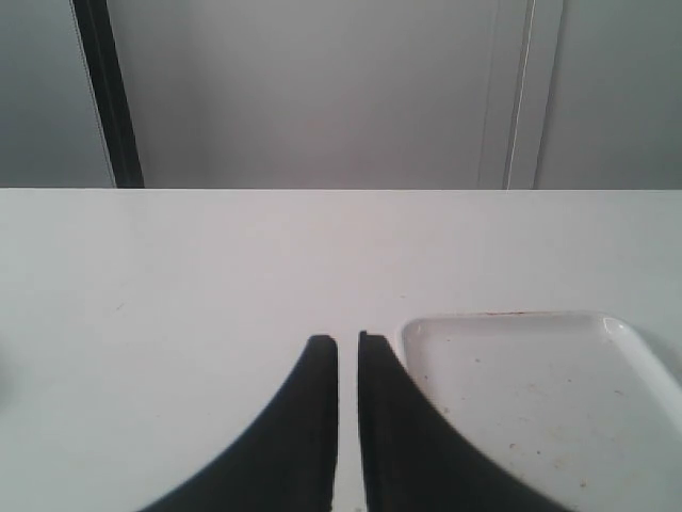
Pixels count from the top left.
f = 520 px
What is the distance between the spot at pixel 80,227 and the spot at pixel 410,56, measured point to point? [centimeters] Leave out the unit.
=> 56.3
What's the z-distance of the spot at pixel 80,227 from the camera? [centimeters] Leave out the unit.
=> 56.1
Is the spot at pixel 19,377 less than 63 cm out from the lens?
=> Yes.
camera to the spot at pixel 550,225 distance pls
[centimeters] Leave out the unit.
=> 56.4
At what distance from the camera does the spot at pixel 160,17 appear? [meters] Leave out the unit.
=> 0.839
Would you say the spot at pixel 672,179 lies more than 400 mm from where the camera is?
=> Yes.
